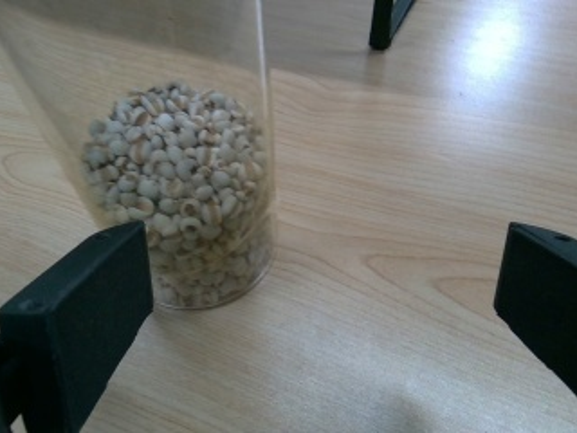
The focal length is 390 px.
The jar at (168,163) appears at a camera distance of 116 mm.
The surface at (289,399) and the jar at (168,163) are 84 mm apart.
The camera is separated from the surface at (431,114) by 228 mm.
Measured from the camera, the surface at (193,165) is 120 mm away.
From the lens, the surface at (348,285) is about 154 mm away.
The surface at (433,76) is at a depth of 255 mm.
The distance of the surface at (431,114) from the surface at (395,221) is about 88 mm.
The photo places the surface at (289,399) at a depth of 127 mm.
